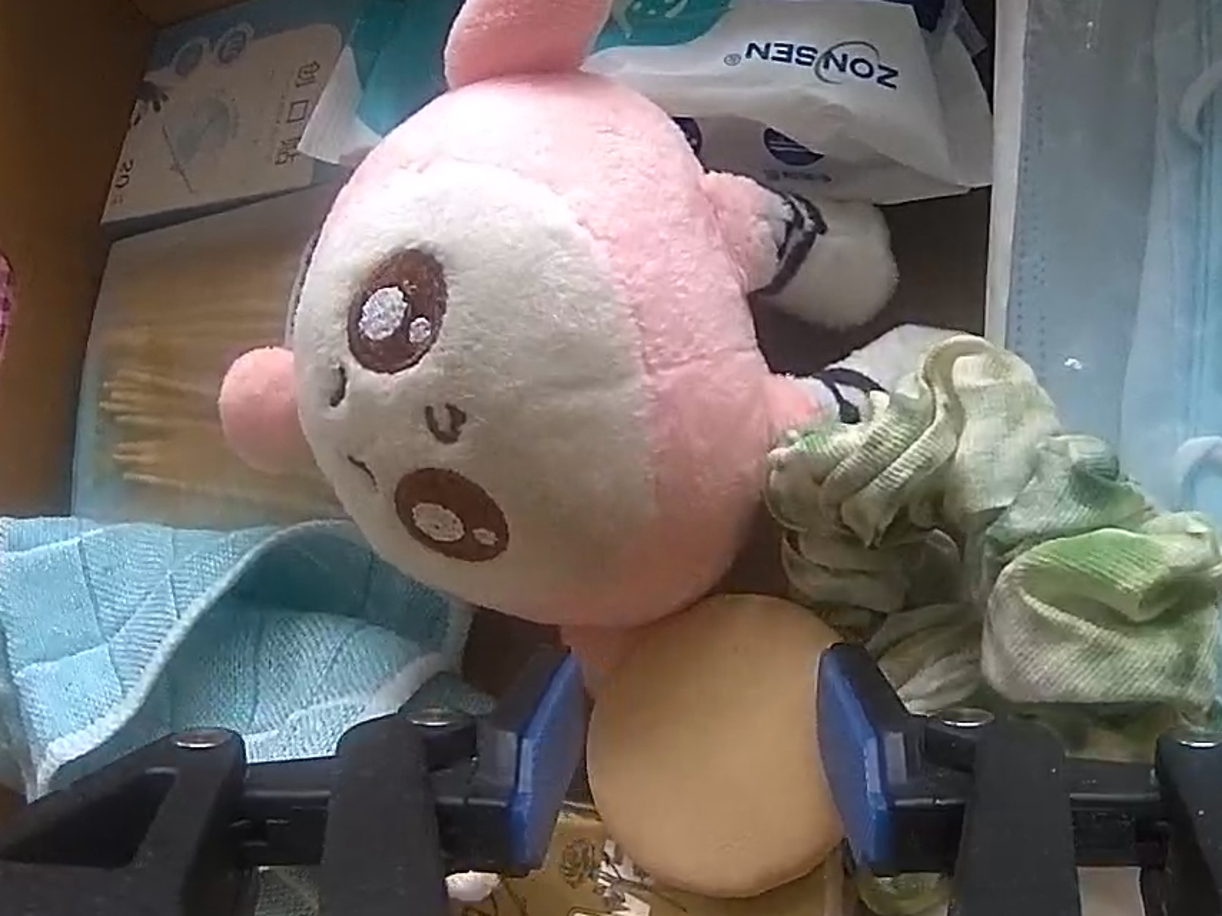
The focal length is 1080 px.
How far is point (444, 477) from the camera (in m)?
0.159
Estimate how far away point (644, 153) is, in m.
0.163
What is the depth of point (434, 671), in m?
0.204
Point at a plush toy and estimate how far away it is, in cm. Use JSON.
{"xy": [522, 372], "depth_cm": 15.1}
